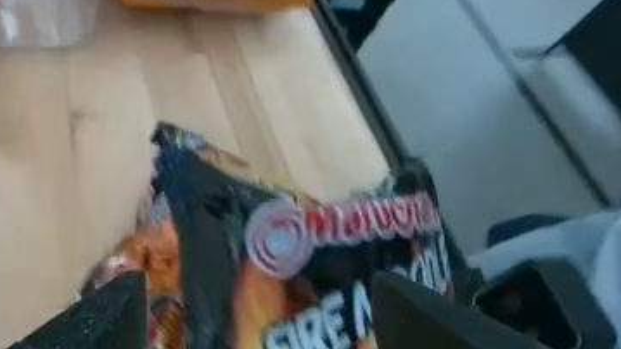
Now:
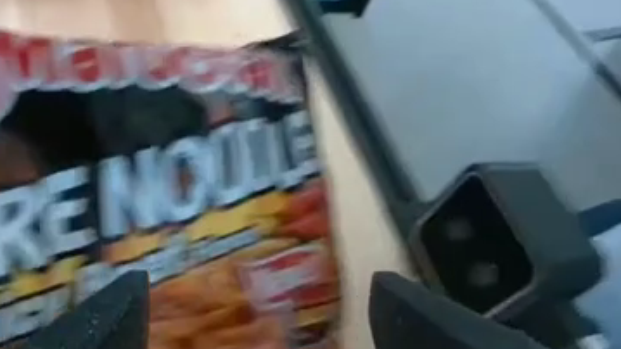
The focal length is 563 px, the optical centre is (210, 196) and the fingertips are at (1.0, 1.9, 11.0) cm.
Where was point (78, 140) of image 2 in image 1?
[342, 274]
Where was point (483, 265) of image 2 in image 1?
[532, 329]
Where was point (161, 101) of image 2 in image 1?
[387, 243]
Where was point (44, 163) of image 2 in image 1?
[320, 290]
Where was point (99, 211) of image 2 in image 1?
[353, 320]
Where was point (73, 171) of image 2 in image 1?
[337, 294]
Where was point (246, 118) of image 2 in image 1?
[425, 247]
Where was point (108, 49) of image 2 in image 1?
[361, 210]
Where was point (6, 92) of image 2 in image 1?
[310, 247]
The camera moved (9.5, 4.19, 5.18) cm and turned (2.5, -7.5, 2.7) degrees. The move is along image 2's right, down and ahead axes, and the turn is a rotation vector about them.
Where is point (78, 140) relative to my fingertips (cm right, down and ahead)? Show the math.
Match in image 1: (342, 274)
Lens distortion: small
Without the rotation = (342, 274) rotated by (-2.5, 7.5, -2.7) degrees = (428, 295)
Disparity in x = 428 - 78 = 350 px
Pixels from centre = 428 - 210 = 218 px
Depth = (focal length × move right - pixels from centre × move ahead) / disparity = (563 × 9.5 - 218 × 5.18) / 350 = (5348.5 - 1129.24) / 350 = 4219.26 / 350 = 12.1 cm
Right of the camera = (x - centre x) × depth / focal length = (78 - 210) × 12.1 / 563 = -2.8 cm
Down from the camera = (y - centre y) × depth / focal length = (140 - 196) × 12.1 / 563 = -1.2 cm
From the fingertips = (right, down, depth) - fingertips = (-2.8, -1.2, 12.1) - (1.0, 1.9, 11.0) = (-3.8, -3.1, 1.1) cm
Would closing now pinch that exact spot? no
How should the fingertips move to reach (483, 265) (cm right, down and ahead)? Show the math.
Match in image 1: (532, 329)
Lens distortion: small
Without the rotation = (532, 329) rotated by (-2.5, 7.5, -2.7) degrees = (650, 350)
Disparity in x = 650 - 483 = 167 px
Pixels from centre = 650 - 210 = 440 px
Depth = (focal length × move right - pixels from centre × move ahead) / disparity = (563 × 9.5 - 440 × 5.18) / 167 = (5348.5 - 2279.2) / 167 = 3069.3 / 167 = 18.4 cm
Right of the camera = (x - centre x) × depth / focal length = (483 - 210) × 18.4 / 563 = 8.9 cm
Down from the camera = (y - centre y) × depth / focal length = (265 - 196) × 18.4 / 563 = 2.3 cm
From the fingertips = (right, down, depth) - fingertips = (8.9, 2.3, 18.4) - (1.0, 1.9, 11.0) = (7.9, 0.4, 7.4) cm
Would closing now pinch that exact spot? no
